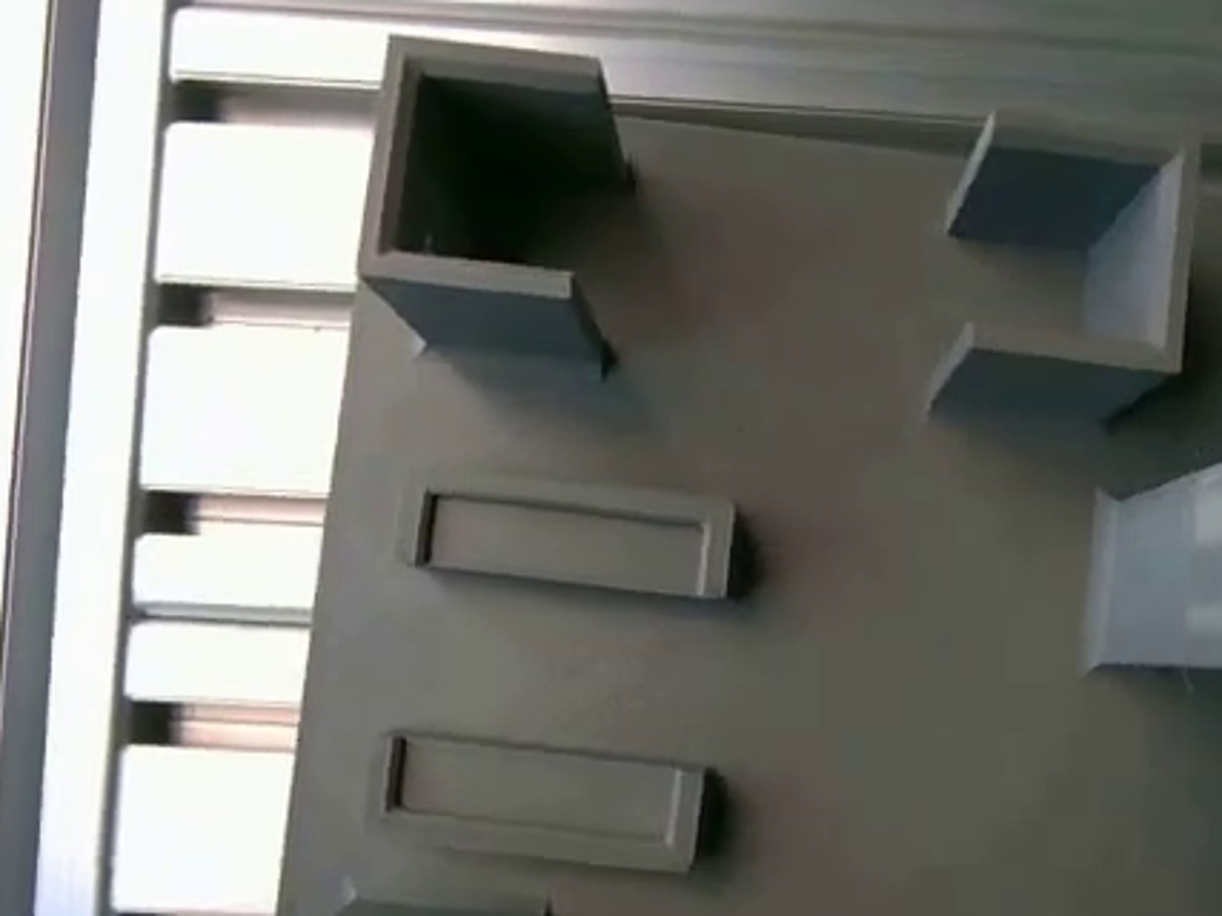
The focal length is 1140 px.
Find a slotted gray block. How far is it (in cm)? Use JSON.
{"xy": [465, 794], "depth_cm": 19.7}
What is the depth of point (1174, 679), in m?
0.210
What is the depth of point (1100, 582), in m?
0.208
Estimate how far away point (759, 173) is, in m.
0.211
